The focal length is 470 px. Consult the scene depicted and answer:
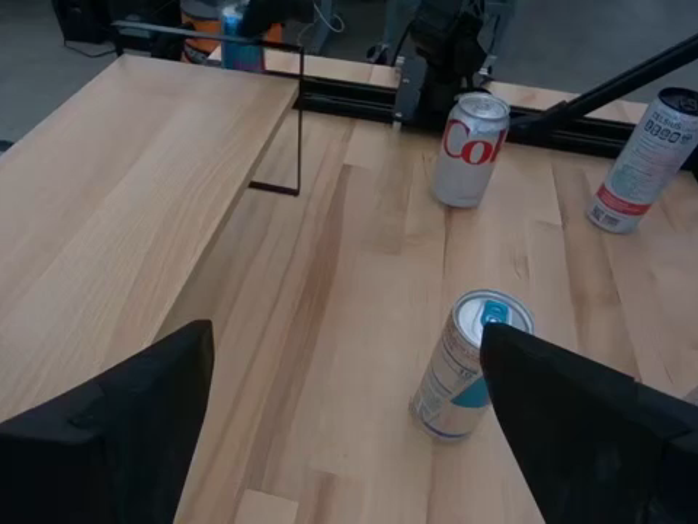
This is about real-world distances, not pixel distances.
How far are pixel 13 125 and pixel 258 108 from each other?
2225mm

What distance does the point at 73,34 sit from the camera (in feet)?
8.523

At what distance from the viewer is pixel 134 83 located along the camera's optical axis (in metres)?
0.445

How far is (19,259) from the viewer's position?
0.937 feet

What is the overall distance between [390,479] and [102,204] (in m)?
0.297

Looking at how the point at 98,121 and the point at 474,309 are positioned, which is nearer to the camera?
the point at 474,309

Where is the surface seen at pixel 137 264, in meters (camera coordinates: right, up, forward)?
(-0.136, -0.001, 0.292)

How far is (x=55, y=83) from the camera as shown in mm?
2335

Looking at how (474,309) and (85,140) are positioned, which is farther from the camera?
(85,140)

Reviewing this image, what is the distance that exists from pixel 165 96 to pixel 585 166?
554mm

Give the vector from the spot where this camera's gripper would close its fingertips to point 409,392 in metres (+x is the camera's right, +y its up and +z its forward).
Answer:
(0.049, -0.093, 0.304)

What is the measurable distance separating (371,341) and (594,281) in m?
0.262

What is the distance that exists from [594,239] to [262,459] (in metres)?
0.450

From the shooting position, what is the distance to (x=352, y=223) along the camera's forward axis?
1.816ft

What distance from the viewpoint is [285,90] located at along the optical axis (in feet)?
1.517

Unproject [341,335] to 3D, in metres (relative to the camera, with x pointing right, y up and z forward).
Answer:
(-0.008, -0.070, 0.446)

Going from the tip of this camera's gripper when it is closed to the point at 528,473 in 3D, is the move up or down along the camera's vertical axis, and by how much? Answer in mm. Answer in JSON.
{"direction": "down", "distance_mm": 20}

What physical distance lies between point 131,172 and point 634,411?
0.364 meters

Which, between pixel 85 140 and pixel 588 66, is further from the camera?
pixel 588 66

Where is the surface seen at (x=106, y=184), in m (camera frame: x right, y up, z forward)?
(-0.183, 0.059, 0.343)

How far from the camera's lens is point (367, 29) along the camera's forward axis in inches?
118.12

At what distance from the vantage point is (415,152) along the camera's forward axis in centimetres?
66.3

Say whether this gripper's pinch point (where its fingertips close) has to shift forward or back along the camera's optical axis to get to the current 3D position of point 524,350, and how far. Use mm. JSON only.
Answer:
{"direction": "back", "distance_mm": 18}

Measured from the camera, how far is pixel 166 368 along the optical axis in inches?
3.01

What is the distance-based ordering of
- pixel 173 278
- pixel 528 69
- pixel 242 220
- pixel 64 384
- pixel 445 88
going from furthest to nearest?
1. pixel 528 69
2. pixel 445 88
3. pixel 242 220
4. pixel 173 278
5. pixel 64 384

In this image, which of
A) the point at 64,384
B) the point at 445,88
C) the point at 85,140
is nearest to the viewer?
the point at 64,384

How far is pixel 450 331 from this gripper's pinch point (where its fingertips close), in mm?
213
